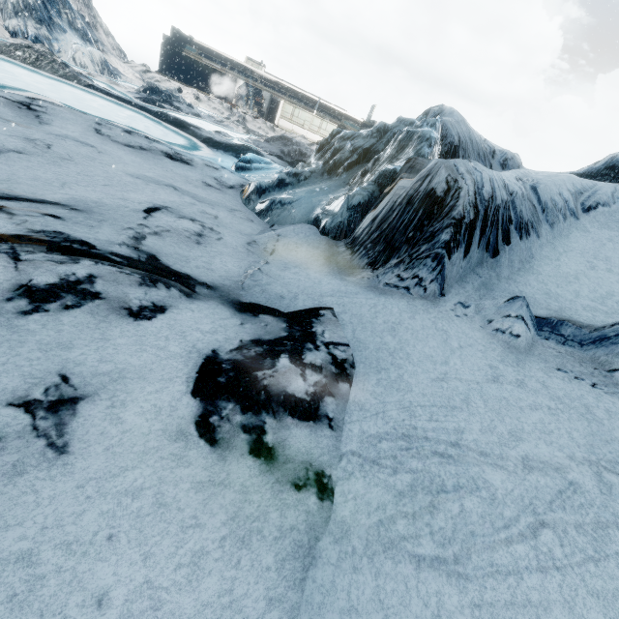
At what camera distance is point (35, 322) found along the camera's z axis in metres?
2.98

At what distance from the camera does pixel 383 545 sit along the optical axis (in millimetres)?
2451

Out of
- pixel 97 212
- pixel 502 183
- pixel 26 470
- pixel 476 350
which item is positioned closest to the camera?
pixel 26 470

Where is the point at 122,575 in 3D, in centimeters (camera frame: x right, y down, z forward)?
(-118, 168, 195)

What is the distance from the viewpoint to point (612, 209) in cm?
819

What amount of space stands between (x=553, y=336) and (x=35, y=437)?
6250 millimetres

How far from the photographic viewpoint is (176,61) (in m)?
34.8

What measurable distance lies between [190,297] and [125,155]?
8.19 meters

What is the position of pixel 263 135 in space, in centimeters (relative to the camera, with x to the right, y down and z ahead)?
(-463, -1750, 3120)

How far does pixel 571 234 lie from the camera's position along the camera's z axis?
7.23m

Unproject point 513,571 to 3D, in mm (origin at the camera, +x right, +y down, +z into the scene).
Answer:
(1524, 1958, 2316)

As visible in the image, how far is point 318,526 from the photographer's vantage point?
2.52 m

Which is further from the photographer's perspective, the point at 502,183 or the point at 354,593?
the point at 502,183

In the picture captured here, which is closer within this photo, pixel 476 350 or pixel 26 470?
pixel 26 470

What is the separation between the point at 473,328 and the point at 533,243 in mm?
3366

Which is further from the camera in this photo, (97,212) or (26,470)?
(97,212)

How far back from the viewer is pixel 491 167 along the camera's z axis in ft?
35.6

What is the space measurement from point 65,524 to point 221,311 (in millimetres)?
2690

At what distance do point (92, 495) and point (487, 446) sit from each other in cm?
351

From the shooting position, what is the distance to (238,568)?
7.12 feet

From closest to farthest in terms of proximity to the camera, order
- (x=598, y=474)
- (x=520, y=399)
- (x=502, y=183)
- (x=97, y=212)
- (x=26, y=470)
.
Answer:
(x=26, y=470) < (x=598, y=474) < (x=520, y=399) < (x=97, y=212) < (x=502, y=183)

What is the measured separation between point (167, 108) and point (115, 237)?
22407 mm

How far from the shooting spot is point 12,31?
70.1 feet
